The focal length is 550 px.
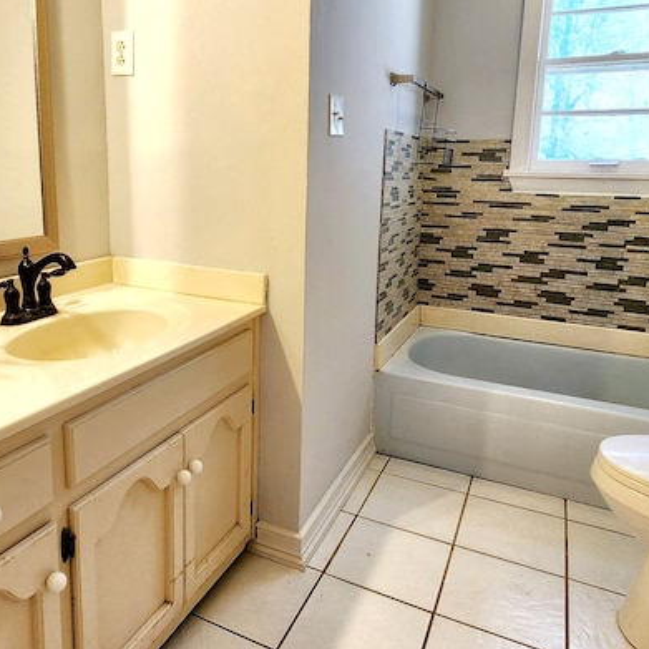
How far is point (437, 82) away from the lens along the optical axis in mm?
2633

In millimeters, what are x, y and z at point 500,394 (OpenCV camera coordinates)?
(614, 236, 2110)

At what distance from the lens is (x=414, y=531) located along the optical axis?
6.17ft

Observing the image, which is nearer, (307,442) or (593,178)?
(307,442)

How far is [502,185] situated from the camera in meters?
2.62

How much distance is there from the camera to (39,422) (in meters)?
0.83

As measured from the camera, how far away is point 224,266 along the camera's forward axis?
4.98 ft

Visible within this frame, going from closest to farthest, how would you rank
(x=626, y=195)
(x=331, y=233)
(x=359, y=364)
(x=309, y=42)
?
(x=309, y=42) → (x=331, y=233) → (x=359, y=364) → (x=626, y=195)

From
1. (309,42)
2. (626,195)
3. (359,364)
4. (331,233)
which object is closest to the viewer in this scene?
(309,42)

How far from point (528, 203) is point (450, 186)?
1.15 feet

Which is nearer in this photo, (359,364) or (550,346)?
(359,364)

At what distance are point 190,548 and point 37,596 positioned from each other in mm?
461

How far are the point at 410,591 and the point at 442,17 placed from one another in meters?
2.38

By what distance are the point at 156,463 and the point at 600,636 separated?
1.19 m

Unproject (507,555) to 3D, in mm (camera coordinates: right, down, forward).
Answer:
(528, 673, 1813)

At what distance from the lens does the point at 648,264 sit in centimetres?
251

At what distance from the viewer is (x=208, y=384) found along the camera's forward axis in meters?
1.30

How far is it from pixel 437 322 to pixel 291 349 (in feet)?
4.87

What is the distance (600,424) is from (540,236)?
3.10 ft

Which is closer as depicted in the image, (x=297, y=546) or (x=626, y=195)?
(x=297, y=546)

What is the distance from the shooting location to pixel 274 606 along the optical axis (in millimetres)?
1533

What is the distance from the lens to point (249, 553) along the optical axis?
5.61ft

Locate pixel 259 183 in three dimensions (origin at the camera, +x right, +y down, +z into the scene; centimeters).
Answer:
(-17, -37, 142)
